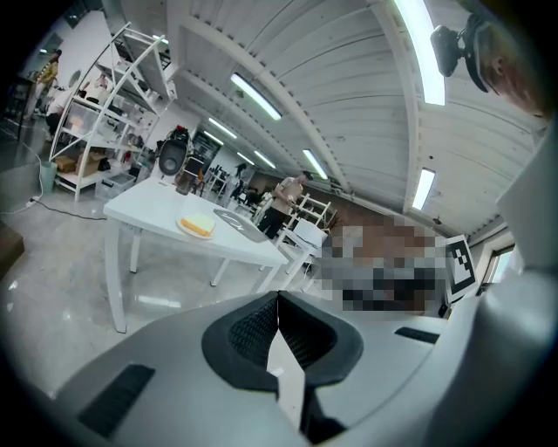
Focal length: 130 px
[request] Now find how far the bread located at <196, 224> is from the surface at <255, 140>.
A. 3.98 m
B. 5.85 m
[reply] B. 5.85 m
[request] So which is further, the bread located at <196, 224> or the surface at <255, 140>?
A. the surface at <255, 140>
B. the bread located at <196, 224>
[reply] A. the surface at <255, 140>
[request] What's the z-distance of the surface at <336, 213> from the camera?
A. 9.08 m
B. 4.21 m
C. 2.86 m
D. 6.18 m
[reply] B. 4.21 m
[request] Could you tell me how far apart the surface at <340, 128> and the surface at <336, 213> really are?
A. 1.68 m
B. 2.68 m
[reply] B. 2.68 m
